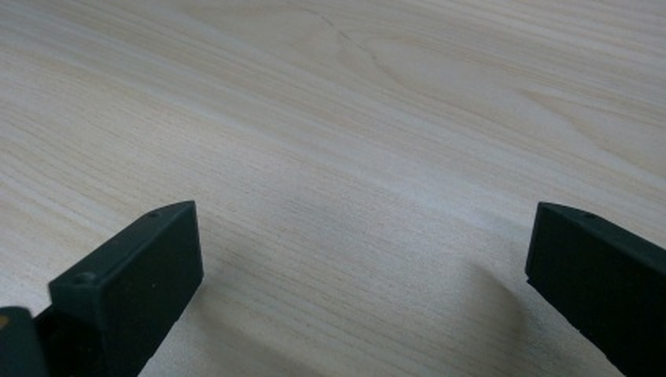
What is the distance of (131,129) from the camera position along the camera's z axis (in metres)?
0.175

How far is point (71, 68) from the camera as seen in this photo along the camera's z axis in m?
0.197

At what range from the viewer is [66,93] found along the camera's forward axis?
187 millimetres

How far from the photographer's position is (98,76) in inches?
7.64

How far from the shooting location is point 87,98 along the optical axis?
18.5cm

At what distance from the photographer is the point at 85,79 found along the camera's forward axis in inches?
7.57

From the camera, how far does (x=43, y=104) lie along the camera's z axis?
0.183m
